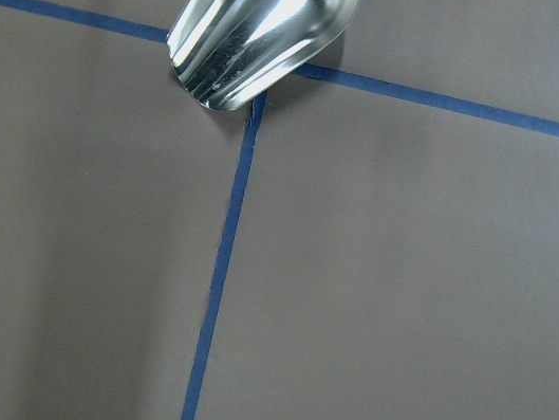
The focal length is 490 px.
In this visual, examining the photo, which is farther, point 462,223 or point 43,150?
point 462,223

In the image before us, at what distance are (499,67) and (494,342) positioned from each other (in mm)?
210

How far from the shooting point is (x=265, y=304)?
14.52 inches

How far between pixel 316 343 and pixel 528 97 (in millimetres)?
247

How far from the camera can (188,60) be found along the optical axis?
0.348 m

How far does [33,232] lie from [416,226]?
288 millimetres

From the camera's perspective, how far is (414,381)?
1.239 feet

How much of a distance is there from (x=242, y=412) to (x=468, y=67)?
312mm

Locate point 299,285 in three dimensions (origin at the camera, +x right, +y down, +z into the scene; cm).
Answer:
(1.5, 5.7, 37.0)

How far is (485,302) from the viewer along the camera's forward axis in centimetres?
38.1

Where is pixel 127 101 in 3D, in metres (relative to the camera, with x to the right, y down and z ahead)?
(-0.112, -0.080, 0.359)

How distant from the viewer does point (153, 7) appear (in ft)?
1.179

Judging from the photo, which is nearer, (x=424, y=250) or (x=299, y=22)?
(x=299, y=22)

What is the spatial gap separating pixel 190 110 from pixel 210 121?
0.055 ft

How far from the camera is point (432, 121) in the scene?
0.375 m

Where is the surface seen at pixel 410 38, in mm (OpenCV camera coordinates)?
(98, -128, 373)

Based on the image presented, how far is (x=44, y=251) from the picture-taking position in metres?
0.356

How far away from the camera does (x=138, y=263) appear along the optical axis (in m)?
0.362

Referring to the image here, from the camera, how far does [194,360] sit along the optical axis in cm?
36.5

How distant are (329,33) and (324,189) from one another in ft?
0.361

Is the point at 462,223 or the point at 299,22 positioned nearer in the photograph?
the point at 299,22
